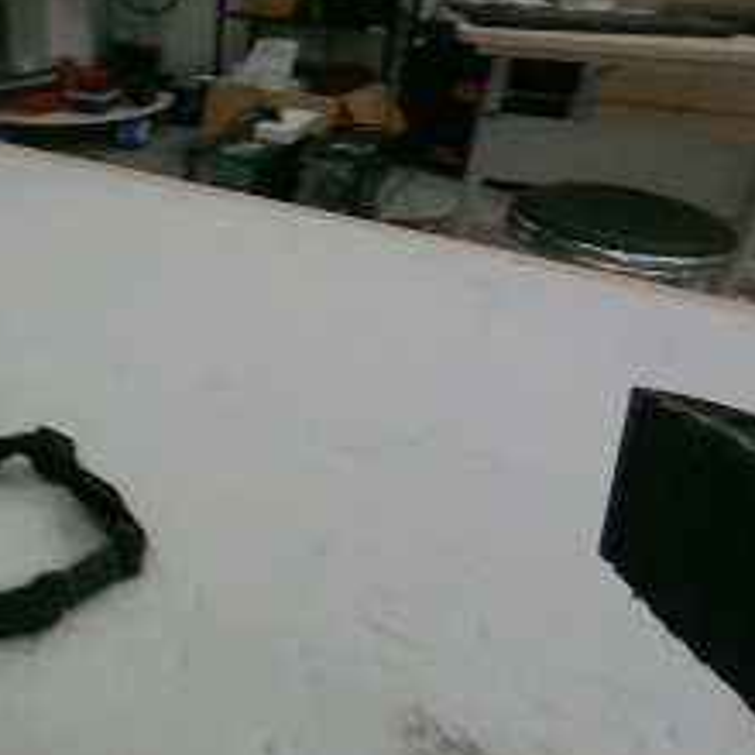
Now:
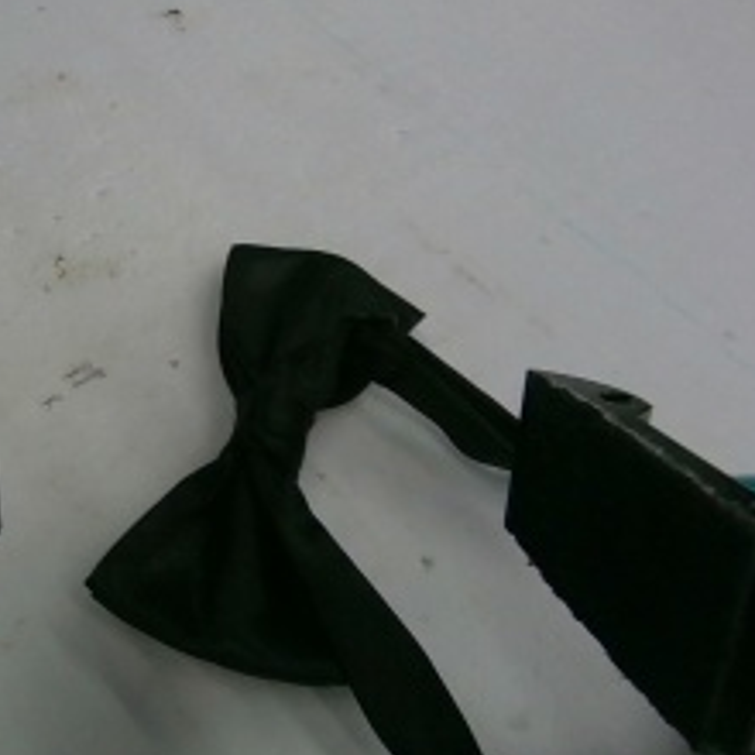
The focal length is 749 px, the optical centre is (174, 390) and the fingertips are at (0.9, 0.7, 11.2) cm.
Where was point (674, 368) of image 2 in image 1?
[84, 392]
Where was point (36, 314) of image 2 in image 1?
out of view
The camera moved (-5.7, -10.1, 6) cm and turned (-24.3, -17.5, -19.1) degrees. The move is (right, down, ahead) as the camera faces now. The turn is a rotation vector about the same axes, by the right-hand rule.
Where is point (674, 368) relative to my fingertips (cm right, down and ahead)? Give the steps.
Match in image 1: (84, 392)
Lens distortion: small
Without the rotation = (84, 392) rotated by (24.3, 17.5, 19.1) degrees = (380, 63)
Disparity in y = 63 - 368 = -305 px
Pixels from centre = 63 - 390 = -327 px
Depth = (focal length * move down - pixels from centre * move ahead) / disparity = (749 * (-10.1) - (-327) * 6) / (-305) = (-7564.9 - (-1962)) / (-305) = -5602.9 / (-305) = 18.4 cm
Right of the camera = (x - centre x) * depth / focal length = (674 - 174) * 18.4 / 749 = 12.3 cm
Down from the camera = (y - centre y) * depth / focal length = (368 - 390) * 18.4 / 749 = -0.5 cm
Offset = (right, down, depth) - fingertips = (12.3, -0.5, 18.4) - (0.9, 0.7, 11.2) = (11.4, -1.2, 7.2) cm
Is that point where the fingertips would close? no
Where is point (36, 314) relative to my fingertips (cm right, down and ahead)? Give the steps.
Match in image 1: out of view, so can't triangulate
Estimated depth ~ 18.3 cm
Right of the camera = (x - centre x) * depth / focal length = (36 - 174) * 18.3 / 749 = -3.4 cm
Down from the camera = (y - centre y) * depth / focal length = (314 - 390) * 18.3 / 749 = -1.9 cm
Offset = (right, down, depth) - fingertips = (-3.4, -1.9, 18.3) - (0.9, 0.7, 11.2) = (-4.3, -2.6, 7.1) cm
Is that point where the fingertips would close? no
